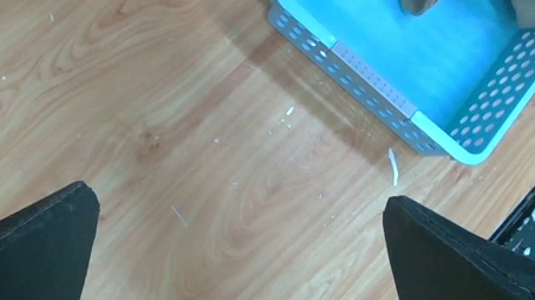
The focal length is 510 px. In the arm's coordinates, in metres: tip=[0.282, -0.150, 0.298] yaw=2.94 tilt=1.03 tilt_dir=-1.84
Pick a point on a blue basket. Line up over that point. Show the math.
Blue basket: pixel (447, 85)
Spot straight below the gripper: (196, 208)
Gap right in the picture: about 0.227 m
Gap up in the picture: about 0.118 m
Picture right, in the arm's axes = (cos(yaw), sin(yaw)) = (cos(2.94), sin(2.94)) = (-0.980, 0.200)
Picture up, in the arm's axes = (-sin(yaw), cos(yaw)) = (-0.200, -0.980)
Move = gap right * picture right + gap up * picture up = 0.227 * (-0.980, 0.200) + 0.118 * (-0.200, -0.980) = (-0.246, -0.070) m
Target = tip + move = (0.282, -0.150) + (-0.246, -0.070) = (0.036, -0.220) m
Length of the move = sqrt((-0.246)^2 + (-0.070)^2) = 0.256 m
Already lined up (within 0.02 m)? 0.256 >= 0.02, so no
